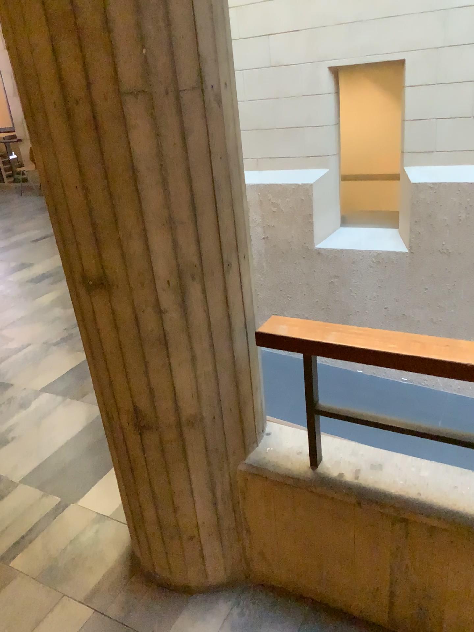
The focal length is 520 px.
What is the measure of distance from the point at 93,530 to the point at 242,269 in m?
1.25

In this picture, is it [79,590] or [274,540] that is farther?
[79,590]

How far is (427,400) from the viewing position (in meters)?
1.36

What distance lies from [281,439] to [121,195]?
36.6 inches

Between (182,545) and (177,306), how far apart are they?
2.74ft

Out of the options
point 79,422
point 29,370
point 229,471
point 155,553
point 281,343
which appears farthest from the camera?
point 29,370

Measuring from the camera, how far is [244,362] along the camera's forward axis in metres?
1.52

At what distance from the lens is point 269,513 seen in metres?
1.63

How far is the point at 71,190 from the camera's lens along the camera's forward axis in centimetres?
125

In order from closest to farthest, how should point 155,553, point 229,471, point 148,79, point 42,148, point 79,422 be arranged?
1. point 148,79
2. point 42,148
3. point 229,471
4. point 155,553
5. point 79,422

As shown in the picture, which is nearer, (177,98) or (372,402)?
(177,98)

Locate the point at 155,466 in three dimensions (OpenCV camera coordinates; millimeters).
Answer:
(-237, 464, 1547)

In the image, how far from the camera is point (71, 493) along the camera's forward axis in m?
2.22

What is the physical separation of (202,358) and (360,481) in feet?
1.88

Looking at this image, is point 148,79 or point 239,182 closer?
point 148,79

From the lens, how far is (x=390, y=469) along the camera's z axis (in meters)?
1.51

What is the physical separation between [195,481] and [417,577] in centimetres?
67

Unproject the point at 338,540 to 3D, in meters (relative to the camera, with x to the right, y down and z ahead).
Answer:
(0.30, 0.68, 1.53)

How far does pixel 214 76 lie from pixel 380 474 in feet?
3.75

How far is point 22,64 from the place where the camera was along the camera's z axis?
1155 mm

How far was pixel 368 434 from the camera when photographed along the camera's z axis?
1.61 meters

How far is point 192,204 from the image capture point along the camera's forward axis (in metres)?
1.27

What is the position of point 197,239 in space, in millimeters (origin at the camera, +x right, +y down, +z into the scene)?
(-95, -173, 1301)
